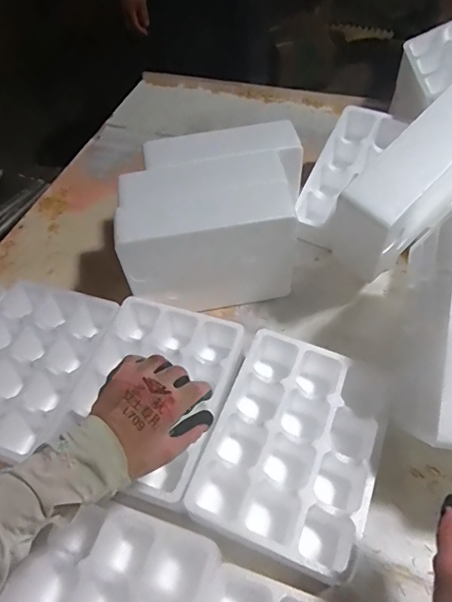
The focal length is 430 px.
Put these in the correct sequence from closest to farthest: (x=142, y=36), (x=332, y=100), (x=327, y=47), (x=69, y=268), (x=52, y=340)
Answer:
1. (x=52, y=340)
2. (x=69, y=268)
3. (x=332, y=100)
4. (x=142, y=36)
5. (x=327, y=47)

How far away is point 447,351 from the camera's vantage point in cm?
41.6

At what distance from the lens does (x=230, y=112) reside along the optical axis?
104.9 cm

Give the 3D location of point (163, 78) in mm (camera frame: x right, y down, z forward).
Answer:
(-156, -561, 1094)

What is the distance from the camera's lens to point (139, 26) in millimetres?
1280

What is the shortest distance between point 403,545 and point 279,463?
0.164 metres

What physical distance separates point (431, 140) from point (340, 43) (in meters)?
1.931

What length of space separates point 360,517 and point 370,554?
75 millimetres

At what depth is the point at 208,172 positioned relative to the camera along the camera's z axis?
2.052ft

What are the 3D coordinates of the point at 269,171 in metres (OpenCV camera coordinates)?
(0.061, -0.183, 0.616)

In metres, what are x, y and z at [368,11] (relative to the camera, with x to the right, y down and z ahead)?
(0.657, -1.340, 2.007)

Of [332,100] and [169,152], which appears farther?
[332,100]

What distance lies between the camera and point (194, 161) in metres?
0.630

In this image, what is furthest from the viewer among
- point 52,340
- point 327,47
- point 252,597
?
point 327,47

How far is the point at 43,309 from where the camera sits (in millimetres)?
632

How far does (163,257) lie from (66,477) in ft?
1.082

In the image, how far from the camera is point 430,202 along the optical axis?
555 millimetres

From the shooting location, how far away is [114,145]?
971mm

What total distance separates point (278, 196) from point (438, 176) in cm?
20.0

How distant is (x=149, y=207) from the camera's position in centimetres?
59.3

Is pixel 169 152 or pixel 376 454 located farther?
pixel 169 152

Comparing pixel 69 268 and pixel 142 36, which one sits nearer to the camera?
pixel 69 268

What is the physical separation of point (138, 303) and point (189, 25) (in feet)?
3.981
